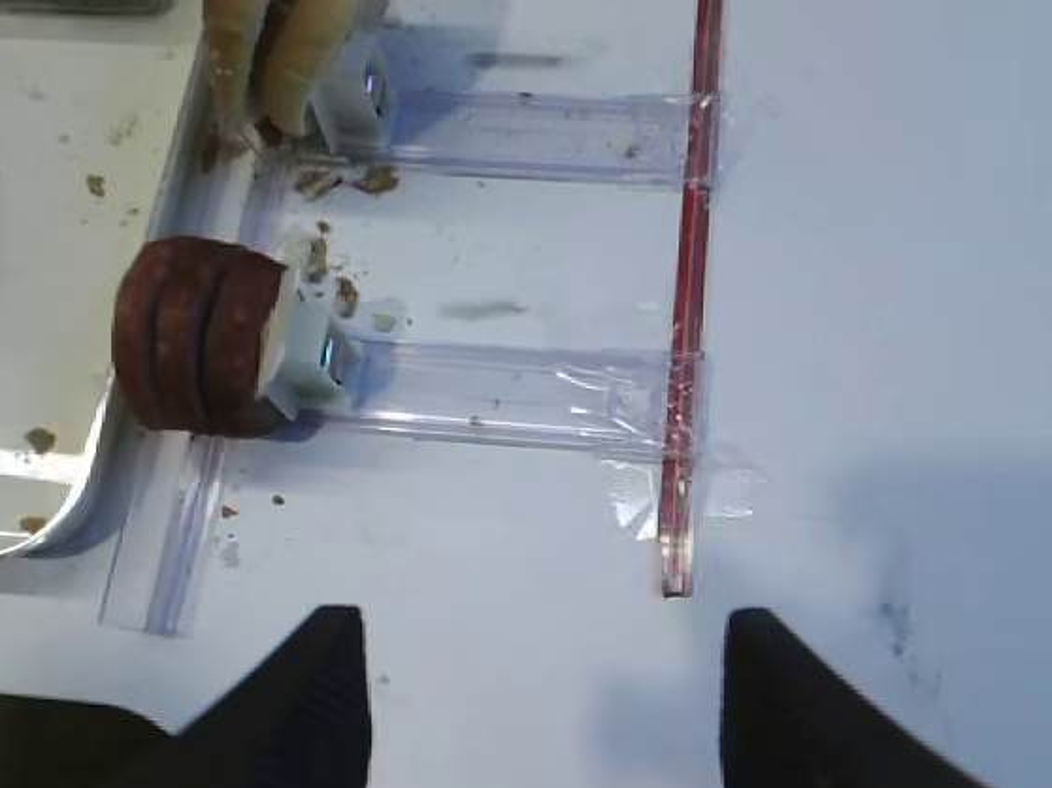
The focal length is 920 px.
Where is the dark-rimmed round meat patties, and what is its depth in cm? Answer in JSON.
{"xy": [197, 361], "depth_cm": 27.7}
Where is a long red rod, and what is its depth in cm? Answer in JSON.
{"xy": [689, 283], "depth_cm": 33.9}
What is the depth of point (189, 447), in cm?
33.0
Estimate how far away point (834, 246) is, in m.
0.339
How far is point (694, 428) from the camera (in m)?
0.320
